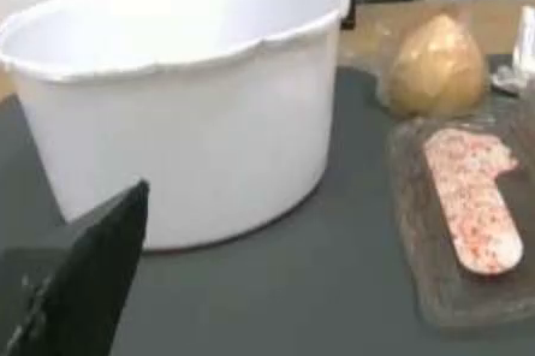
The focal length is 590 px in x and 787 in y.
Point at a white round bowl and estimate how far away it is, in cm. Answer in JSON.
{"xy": [186, 81], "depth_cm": 29.3}
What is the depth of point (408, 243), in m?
0.331
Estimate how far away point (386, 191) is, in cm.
38.7
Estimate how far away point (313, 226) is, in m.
0.358
